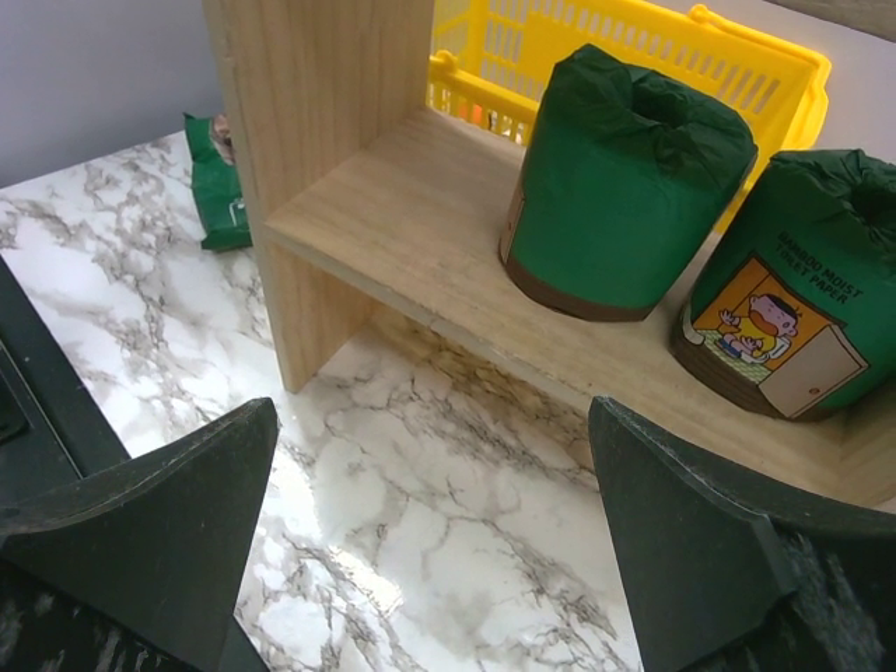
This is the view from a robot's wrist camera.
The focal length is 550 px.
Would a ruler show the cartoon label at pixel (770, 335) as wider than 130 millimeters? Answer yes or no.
No.
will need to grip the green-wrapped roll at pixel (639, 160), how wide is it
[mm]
101 millimeters.
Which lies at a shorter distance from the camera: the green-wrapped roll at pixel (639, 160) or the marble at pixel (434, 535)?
The green-wrapped roll.
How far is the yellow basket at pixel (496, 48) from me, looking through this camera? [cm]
75 centimeters.
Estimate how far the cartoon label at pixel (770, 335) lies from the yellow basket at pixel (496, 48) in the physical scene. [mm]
628 millimeters.
